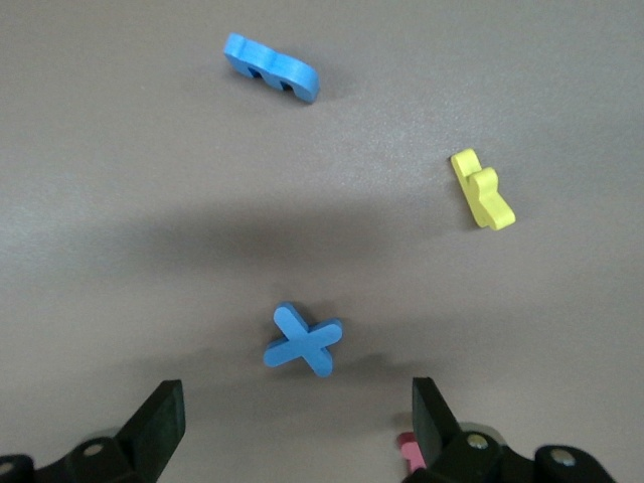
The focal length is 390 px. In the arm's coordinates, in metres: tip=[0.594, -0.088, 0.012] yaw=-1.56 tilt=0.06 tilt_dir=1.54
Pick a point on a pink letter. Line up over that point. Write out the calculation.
Pink letter: at (409, 450)
Where the gripper would land: (303, 365)
Error right in the picture ≈ 0.050 m
Error up in the picture ≈ -0.039 m
Picture right, in the arm's axes = (cos(yaw), sin(yaw)) = (cos(-1.56), sin(-1.56)) = (0.011, -1.000)
Picture up, in the arm's axes = (-sin(yaw), cos(yaw)) = (1.000, 0.011)
Move = error right × picture right + error up × picture up = 0.050 × (0.011, -1.000) + (-0.039) × (1.000, 0.011) = (-0.038, -0.050) m
Target = tip + move = (0.594, -0.088) + (-0.038, -0.050) = (0.556, -0.138) m
Distance to move = √((-0.038)² + (-0.050)²) = 0.063 m
Already lined up (within 0.02 m)? 0.063 ≥ 0.02, so no
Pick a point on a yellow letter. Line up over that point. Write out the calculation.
Yellow letter: at (482, 190)
Where the gripper would land: (303, 365)
Error right in the picture ≈ 0.074 m
Error up in the picture ≈ 0.080 m
Picture right, in the arm's axes = (cos(yaw), sin(yaw)) = (cos(-1.56), sin(-1.56)) = (0.011, -1.000)
Picture up, in the arm's axes = (-sin(yaw), cos(yaw)) = (1.000, 0.011)
Move = error right × picture right + error up × picture up = 0.074 × (0.011, -1.000) + 0.080 × (1.000, 0.011) = (0.081, -0.073) m
Target = tip + move = (0.594, -0.088) + (0.081, -0.073) = (0.675, -0.161) m
Distance to move = √(0.081² + (-0.073)²) = 0.109 m
Already lined up (within 0.02 m)? 0.109 ≥ 0.02, so no
